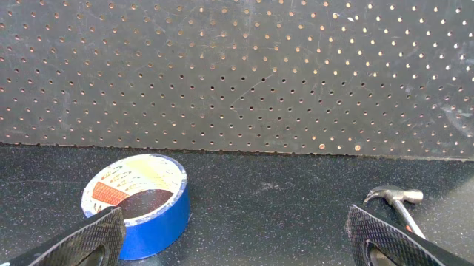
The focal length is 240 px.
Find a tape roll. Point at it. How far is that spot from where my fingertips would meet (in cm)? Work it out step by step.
Where the fingertips would meet: at (236, 209), depth ≈ 9.9 cm
Tape roll: at (138, 185), depth ≈ 27.0 cm
Ahead = object depth - fingertip depth = 27.0 - 9.9 = 17.1 cm
Right of the fingertips ≈ -10.8 cm
Down from the fingertips ≈ 2.5 cm
Straight-line distance = sqrt(ahead^2 + right^2 + down^2) = sqrt(17.1^2 + (-10.8)^2 + 2.5^2) = 20.4 cm
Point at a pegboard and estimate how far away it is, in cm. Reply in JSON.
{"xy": [282, 76], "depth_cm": 30.2}
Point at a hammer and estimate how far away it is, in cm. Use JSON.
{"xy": [392, 193], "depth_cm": 27.2}
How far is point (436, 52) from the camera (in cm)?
29.2
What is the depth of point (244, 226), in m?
0.247
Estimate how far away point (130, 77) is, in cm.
30.4
